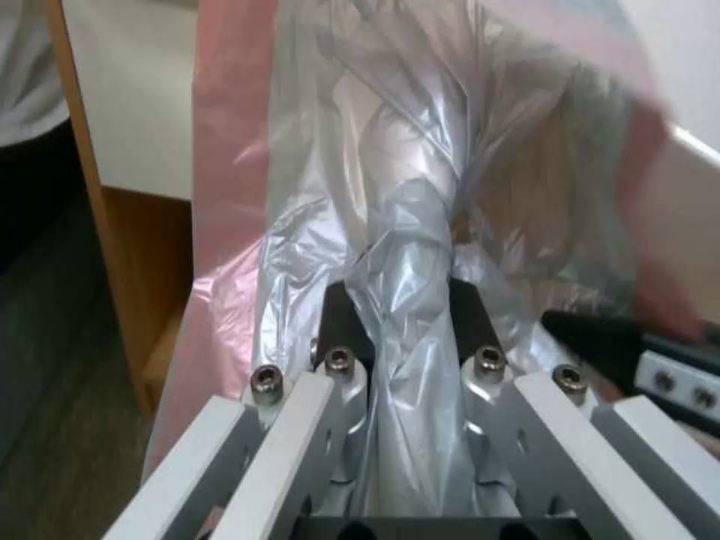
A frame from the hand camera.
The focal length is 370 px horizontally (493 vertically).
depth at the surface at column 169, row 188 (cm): 34
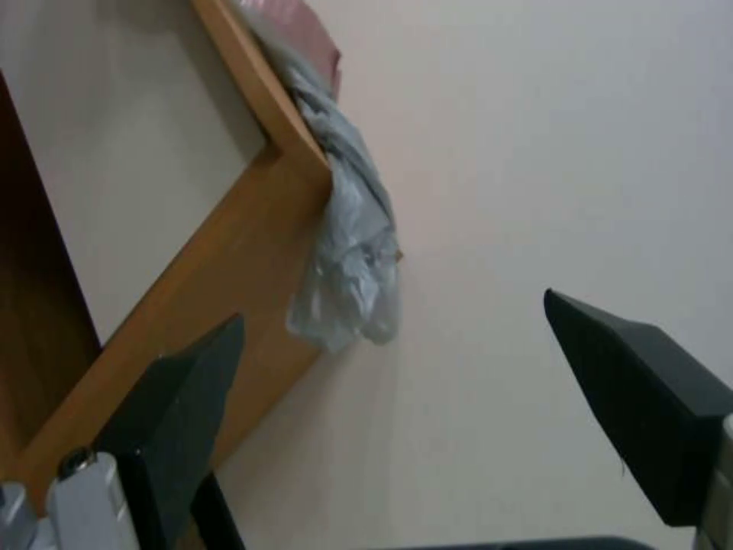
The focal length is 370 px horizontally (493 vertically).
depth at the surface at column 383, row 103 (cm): 56
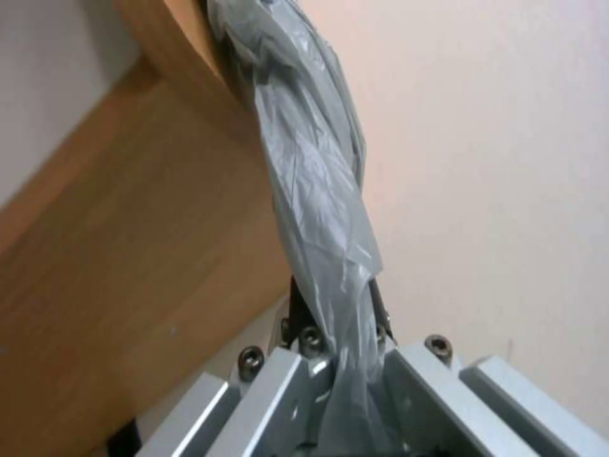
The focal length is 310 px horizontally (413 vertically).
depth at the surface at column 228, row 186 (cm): 16
